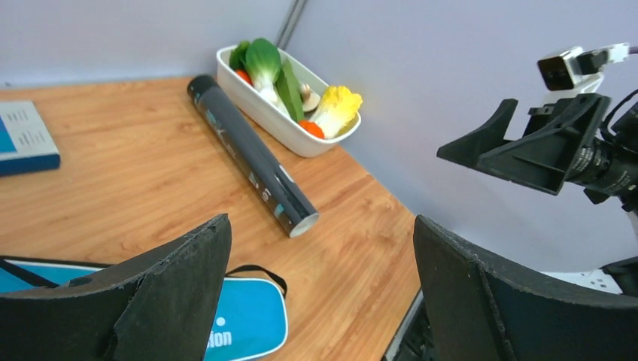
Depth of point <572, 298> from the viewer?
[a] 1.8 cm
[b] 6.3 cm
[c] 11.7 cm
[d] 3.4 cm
b
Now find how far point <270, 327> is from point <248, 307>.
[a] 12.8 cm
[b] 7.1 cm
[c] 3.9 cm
c
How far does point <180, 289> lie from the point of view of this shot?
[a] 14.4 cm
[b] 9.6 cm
b
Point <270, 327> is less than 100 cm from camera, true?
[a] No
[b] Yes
b
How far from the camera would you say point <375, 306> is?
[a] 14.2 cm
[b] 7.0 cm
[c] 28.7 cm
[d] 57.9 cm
d
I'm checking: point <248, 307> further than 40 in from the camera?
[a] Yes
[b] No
b
